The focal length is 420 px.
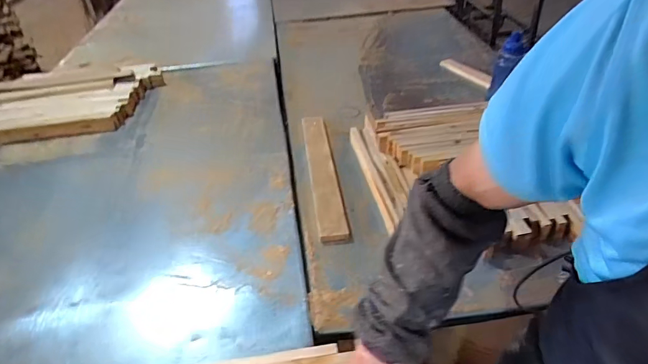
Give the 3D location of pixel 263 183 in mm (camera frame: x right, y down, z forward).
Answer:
(-157, 4, 1100)

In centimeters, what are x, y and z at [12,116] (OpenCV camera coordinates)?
(-103.4, -21.8, 139.3)

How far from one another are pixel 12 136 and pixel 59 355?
35.86 inches

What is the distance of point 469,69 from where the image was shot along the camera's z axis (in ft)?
5.322

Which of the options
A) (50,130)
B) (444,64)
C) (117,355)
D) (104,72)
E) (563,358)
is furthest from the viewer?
(444,64)

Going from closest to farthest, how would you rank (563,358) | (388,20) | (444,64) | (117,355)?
1. (563,358)
2. (117,355)
3. (444,64)
4. (388,20)

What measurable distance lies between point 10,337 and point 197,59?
2.055 meters

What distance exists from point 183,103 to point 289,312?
0.963 metres

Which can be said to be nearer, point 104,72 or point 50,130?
point 50,130

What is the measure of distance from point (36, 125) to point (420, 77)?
136.2cm

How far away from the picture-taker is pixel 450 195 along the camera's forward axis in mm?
442

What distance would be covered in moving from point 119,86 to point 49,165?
17.17 inches

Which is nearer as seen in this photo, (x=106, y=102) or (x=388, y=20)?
(x=106, y=102)

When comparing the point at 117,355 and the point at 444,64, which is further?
the point at 444,64

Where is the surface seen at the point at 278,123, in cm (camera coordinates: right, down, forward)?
(-15.2, -19.6, 139.7)

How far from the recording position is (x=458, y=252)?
0.448m

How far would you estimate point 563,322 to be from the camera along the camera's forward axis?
43.9 cm

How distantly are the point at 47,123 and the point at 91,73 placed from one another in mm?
298

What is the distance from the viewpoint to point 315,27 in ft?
6.752

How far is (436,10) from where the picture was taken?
2.313 m

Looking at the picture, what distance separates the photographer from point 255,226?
1013 millimetres

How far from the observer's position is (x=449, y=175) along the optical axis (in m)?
0.460

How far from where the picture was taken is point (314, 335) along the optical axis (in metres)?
0.778
